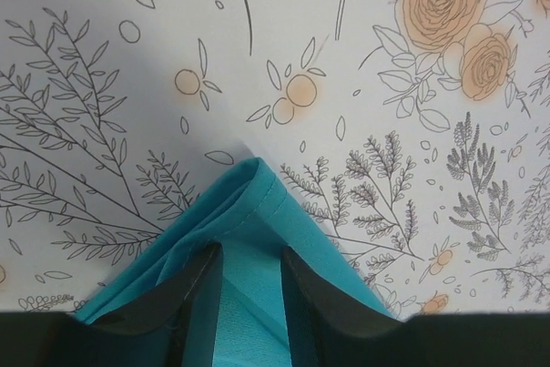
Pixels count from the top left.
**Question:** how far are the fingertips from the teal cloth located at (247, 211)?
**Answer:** 18 mm

